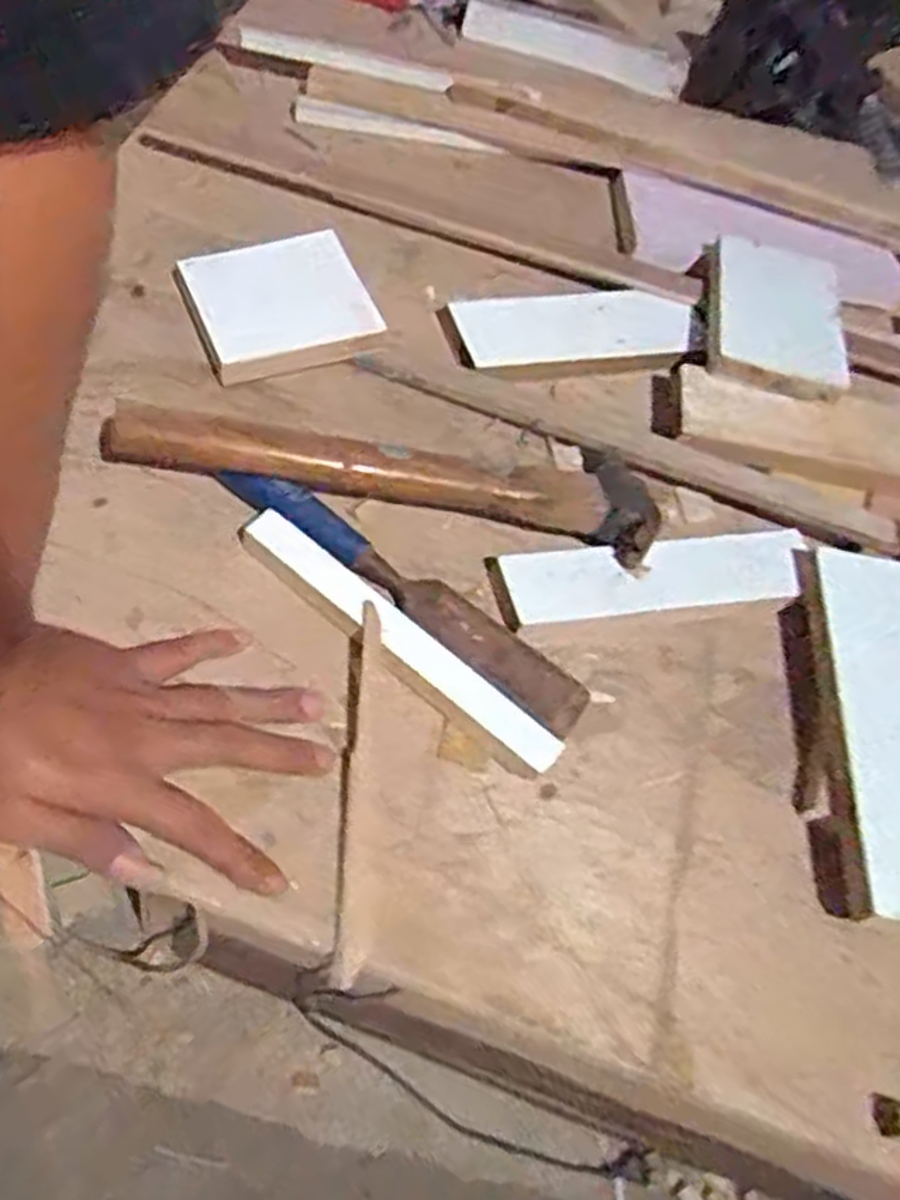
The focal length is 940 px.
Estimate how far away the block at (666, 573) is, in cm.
54.7
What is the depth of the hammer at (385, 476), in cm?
56.1
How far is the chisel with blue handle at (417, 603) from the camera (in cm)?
52.8
